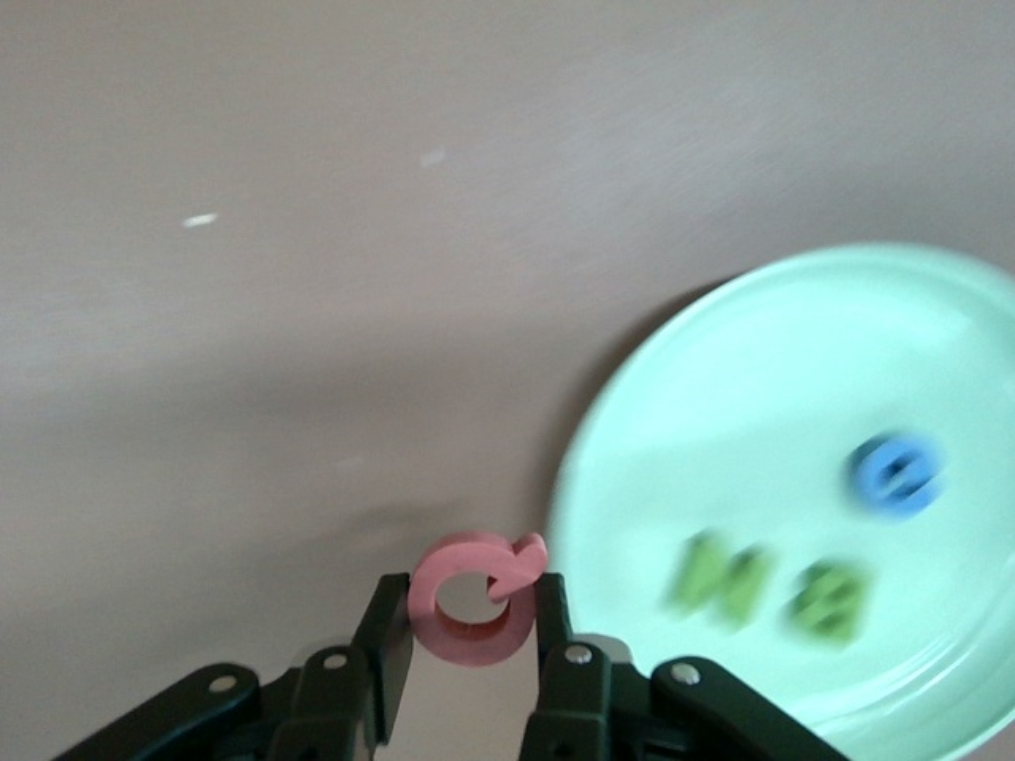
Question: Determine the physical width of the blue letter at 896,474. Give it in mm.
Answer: I'd put it at 32 mm.

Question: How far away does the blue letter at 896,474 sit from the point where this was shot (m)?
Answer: Close to 0.225 m.

